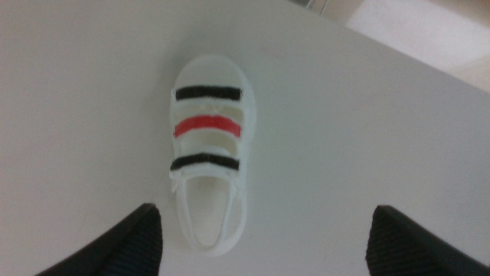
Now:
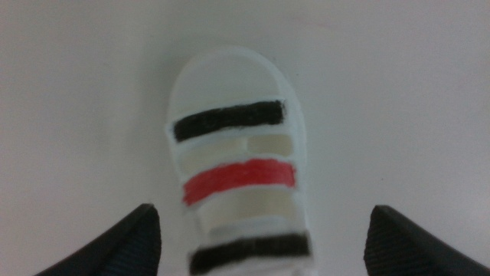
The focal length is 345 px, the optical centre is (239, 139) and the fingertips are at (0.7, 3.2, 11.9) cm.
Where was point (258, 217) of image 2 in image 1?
[214, 146]
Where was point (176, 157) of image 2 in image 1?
[173, 110]
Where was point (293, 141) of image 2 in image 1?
[244, 115]
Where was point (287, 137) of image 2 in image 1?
[241, 111]
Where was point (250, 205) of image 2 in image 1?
[211, 139]
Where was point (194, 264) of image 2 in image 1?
[173, 165]
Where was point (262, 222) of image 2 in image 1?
[216, 149]
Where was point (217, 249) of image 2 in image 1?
[187, 157]
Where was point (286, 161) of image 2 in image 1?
[237, 123]
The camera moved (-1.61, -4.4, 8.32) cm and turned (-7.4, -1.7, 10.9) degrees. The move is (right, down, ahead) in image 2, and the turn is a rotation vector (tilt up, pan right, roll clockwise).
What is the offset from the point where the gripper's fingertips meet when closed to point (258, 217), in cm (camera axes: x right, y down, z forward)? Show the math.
Same point in image 1: (214, 146)
Lens distortion: small
With the camera's turn undone = (214, 146) rotated by (7.4, 1.7, -10.9) degrees = (222, 105)
Disparity in y = 105 - 217 = -112 px
Pixels from centre = 105 - 139 = -34 px
Depth = (focal length * move down - pixels from centre * move ahead) / disparity = (345 * (-4.4) - (-34) * 8.32) / (-112) = (-1518 - (-282.88)) / (-112) = -1235.12 / (-112) = 11.0 cm
Right of the camera = (x - centre x) * depth / focal length = (258 - 239) * 11.0 / 345 = 0.6 cm
Down from the camera = (y - centre y) * depth / focal length = (217 - 139) * 11.0 / 345 = 2.5 cm
Offset = (right, down, depth) - fingertips = (0.6, 2.5, 11.0) - (0.7, 3.2, 11.9) = (-0.1, -0.7, -0.9) cm
Between the fingers? yes
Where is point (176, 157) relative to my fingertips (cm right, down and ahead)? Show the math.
Same point in image 1: (173, 110)
Lens distortion: small
With the camera's turn undone = (173, 110) rotated by (7.4, 1.7, -10.9) degrees = (174, 77)
Disparity in y = 77 - 157 = -80 px
Pixels from centre = 77 - 139 = -62 px
Depth = (focal length * move down - pixels from centre * move ahead) / disparity = (345 * (-4.4) - (-62) * 8.32) / (-80) = (-1518 - (-515.84)) / (-80) = -1002.16 / (-80) = 12.5 cm
Right of the camera = (x - centre x) * depth / focal length = (176 - 239) * 12.5 / 345 = -2.3 cm
Down from the camera = (y - centre y) * depth / focal length = (157 - 139) * 12.5 / 345 = 0.7 cm
Offset = (right, down, depth) - fingertips = (-2.3, 0.7, 12.5) - (0.7, 3.2, 11.9) = (-3.0, -2.5, 0.6) cm
Between the fingers? no
